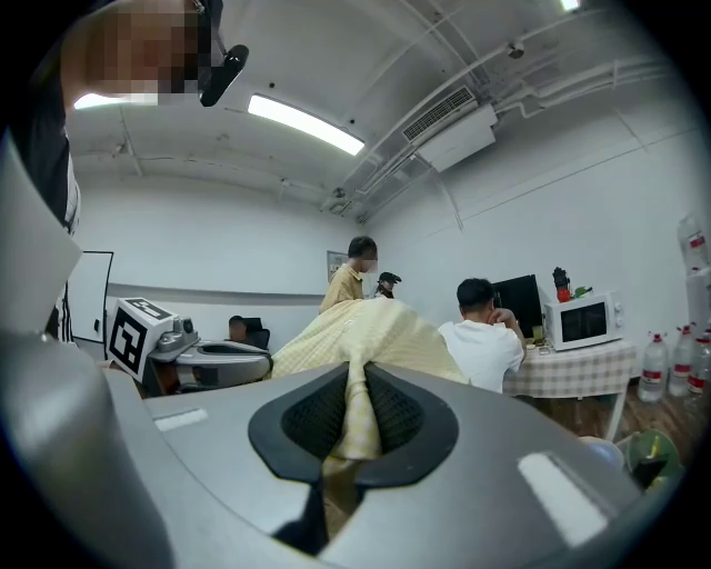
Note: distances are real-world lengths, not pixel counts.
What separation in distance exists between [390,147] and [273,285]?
2680mm

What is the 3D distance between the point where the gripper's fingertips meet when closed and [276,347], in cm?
254.6

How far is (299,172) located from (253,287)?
75.46 inches

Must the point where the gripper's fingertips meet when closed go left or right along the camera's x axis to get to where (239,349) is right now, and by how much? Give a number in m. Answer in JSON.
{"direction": "left", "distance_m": 0.140}

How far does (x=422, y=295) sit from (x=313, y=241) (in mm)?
1983

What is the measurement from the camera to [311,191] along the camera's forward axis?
265.8 cm

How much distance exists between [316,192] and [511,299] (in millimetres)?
3082

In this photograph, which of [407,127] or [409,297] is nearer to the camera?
[407,127]

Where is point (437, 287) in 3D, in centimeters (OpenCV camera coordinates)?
(112.3, 8.5, 223.1)

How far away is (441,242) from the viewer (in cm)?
218.9

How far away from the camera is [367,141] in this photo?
2.025 m

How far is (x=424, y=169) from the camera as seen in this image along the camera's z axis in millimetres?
2270

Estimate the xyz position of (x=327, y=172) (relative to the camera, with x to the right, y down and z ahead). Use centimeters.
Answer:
(-49.2, -177.8, 245.6)

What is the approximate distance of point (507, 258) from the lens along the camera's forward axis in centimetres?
150.9

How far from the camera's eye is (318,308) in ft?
8.827

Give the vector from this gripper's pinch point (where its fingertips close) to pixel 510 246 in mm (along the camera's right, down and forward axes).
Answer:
(1720, -446, 1369)

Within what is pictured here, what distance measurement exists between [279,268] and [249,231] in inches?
28.50

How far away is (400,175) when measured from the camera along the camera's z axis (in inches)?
95.83

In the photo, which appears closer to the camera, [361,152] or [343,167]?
[361,152]

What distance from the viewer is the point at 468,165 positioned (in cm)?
178.5

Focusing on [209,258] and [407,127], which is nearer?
[407,127]

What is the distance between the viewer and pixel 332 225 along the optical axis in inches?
121.79

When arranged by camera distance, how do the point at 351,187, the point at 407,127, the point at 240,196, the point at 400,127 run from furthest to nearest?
the point at 351,187 > the point at 240,196 > the point at 400,127 > the point at 407,127

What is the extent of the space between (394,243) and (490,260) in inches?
61.58

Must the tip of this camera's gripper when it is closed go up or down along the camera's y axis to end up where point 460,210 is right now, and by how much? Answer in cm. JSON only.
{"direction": "up", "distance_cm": 100.2}

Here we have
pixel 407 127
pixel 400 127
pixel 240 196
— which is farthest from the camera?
pixel 240 196

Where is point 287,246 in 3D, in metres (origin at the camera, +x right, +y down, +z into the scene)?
(-1.110, -0.557, 2.522)
